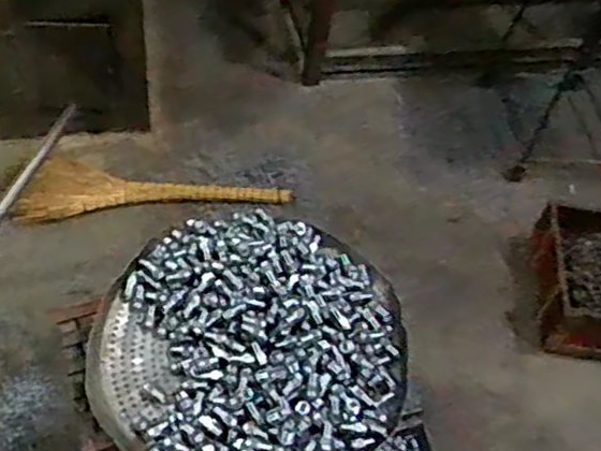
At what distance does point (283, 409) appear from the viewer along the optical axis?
802 millimetres

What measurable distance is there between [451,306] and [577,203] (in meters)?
0.735

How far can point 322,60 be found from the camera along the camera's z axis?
239.9 centimetres

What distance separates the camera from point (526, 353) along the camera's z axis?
177.0 cm

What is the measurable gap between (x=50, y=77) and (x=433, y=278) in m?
1.181

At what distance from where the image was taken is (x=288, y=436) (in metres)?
0.777

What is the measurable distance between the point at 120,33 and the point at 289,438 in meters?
1.381

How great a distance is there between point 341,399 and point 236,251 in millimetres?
235

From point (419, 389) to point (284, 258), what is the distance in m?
0.747

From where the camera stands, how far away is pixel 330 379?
82.6 cm

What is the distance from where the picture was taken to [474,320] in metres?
1.765

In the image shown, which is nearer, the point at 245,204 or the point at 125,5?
the point at 125,5

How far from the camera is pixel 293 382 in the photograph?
0.822m

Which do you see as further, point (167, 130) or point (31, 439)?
point (167, 130)

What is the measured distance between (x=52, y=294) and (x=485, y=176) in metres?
1.277

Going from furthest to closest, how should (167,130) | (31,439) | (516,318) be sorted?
(167,130), (516,318), (31,439)

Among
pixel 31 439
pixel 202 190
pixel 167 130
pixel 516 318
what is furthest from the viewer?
pixel 167 130

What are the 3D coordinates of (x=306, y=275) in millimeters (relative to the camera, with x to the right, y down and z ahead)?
(7, 65, 907)

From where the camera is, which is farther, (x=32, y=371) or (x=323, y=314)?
(x=32, y=371)

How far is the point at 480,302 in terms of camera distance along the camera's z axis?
5.794ft

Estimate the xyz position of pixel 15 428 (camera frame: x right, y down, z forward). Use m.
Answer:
(-0.613, 0.438, 1.442)

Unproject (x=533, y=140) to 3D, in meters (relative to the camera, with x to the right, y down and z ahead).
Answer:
(0.710, -0.262, 2.175)

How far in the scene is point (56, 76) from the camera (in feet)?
6.203
